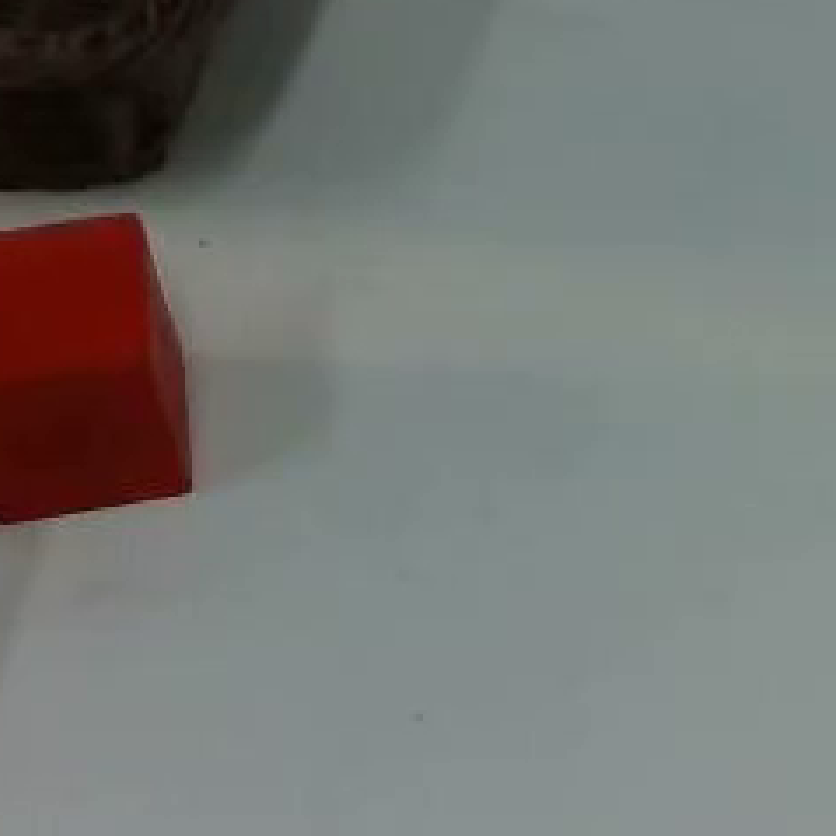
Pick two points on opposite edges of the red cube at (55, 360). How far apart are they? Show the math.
Real span ~ 6.6 cm
Opposite edges: (36, 228), (78, 512)
Span in the image = sqrt((78 - 36)**2 + (512 - 228)**2) = 287 px
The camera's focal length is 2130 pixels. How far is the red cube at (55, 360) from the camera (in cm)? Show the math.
Depth = focal length * real span / span in the image = 2130 * 6.6 / 287 = 49.0 cm
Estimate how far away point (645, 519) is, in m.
0.500
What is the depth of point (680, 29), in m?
0.622
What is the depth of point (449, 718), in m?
0.464
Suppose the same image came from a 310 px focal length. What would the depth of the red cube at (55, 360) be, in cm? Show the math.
Depth = focal length * real span / span in the image = 310 * 6.6 / 287 = 7.1 cm
